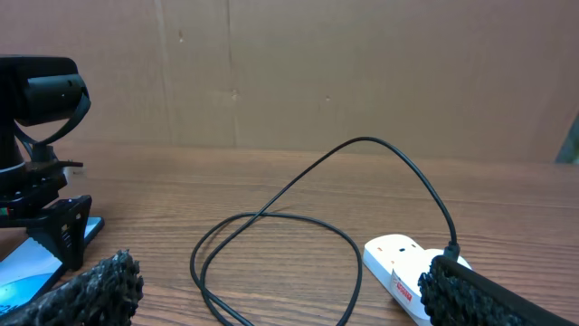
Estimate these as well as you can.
Question: Depth estimate for the surface at (x=242, y=257), please.
a: 35.1 cm
b: 24.8 cm
Answer: a

Question: Find the distance between the surface at (x=444, y=39) and the camera.
a: 31.5 cm
b: 11.4 cm
c: 18.9 cm
d: 52.3 cm
Answer: d

Question: Determine the distance from the surface at (x=444, y=39) to the surface at (x=242, y=257).
a: 50.5 cm
b: 23.7 cm
Answer: a

